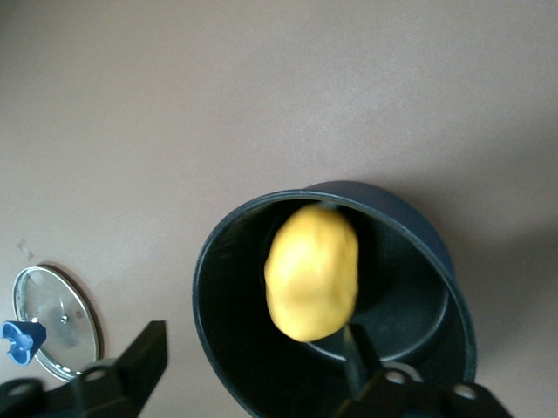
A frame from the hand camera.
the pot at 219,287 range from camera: 24 centimetres
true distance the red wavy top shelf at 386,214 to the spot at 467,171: no red wavy top shelf in this image
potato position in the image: 312,272
